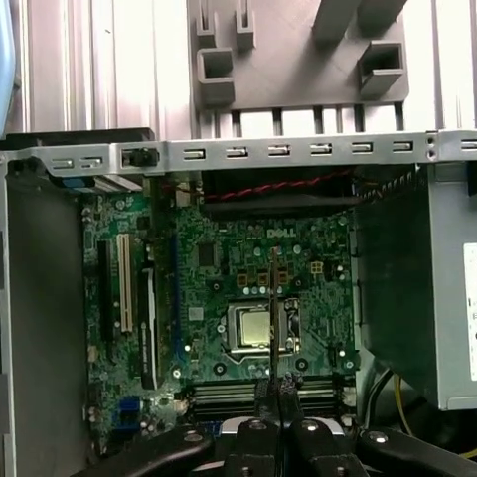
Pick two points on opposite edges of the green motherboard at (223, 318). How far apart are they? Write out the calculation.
Real span ≈ 24.3 cm
Opposite edges: (87, 323), (353, 315)
Span in the image = √((353 − 87)² + (323 − 315)²) = 266 px
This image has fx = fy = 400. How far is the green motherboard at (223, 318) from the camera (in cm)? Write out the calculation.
Depth = focal length × real span / span in the image = 400 × 24.3 / 266 = 36.5 cm
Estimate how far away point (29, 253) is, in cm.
27.4
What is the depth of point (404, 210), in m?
0.257
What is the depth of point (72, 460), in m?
0.321
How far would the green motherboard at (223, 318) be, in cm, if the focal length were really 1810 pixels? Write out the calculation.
Depth = focal length × real span / span in the image = 1810 × 24.3 / 266 = 165.3 cm
